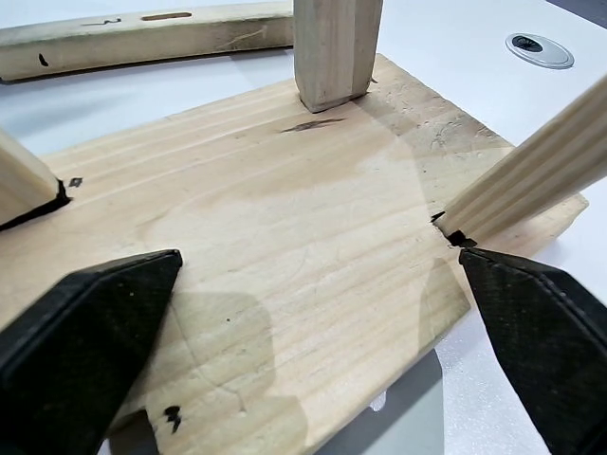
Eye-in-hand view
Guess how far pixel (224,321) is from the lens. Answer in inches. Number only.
3.4

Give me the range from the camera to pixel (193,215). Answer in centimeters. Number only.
10.6

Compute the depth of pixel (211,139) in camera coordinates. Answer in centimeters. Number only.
12.8

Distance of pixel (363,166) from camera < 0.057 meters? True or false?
False.

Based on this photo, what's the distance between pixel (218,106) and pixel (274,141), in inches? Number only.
1.4

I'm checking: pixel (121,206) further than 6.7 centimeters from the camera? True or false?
True.

